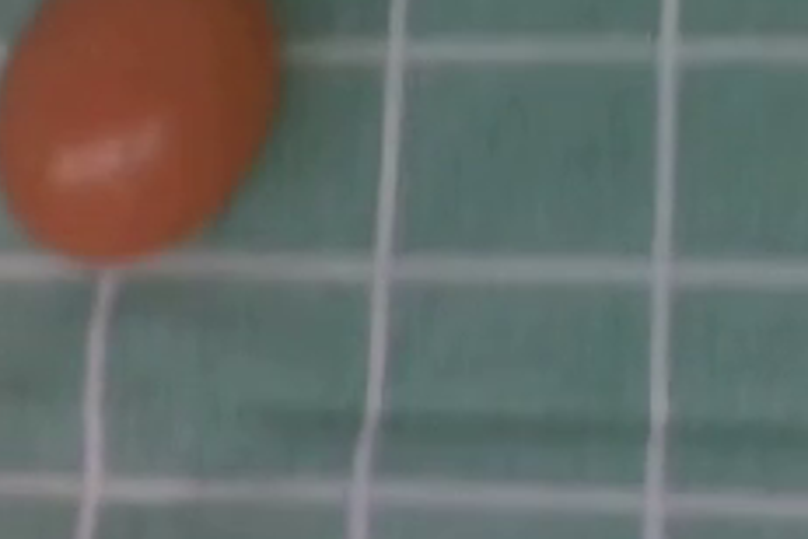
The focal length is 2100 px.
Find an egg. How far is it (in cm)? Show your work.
Position in the image: (134, 117)
Edge pixels: (30, 26), (245, 169)
Span in pixels = √((245 − 30)² + (169 − 26)²) = 258 px
Physical span ≈ 4.2 cm
Distance = focal length × physical span / span in pixels = 2100 × 4.2 / 258 = 34.2 cm
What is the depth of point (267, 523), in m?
0.353
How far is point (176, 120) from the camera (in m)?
0.335
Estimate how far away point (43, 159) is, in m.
0.336
